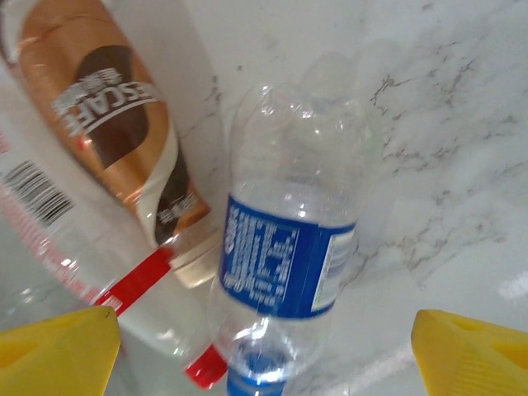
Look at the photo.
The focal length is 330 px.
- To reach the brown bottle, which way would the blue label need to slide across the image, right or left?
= left
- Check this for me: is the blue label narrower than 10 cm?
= yes
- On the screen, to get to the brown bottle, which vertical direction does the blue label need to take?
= up
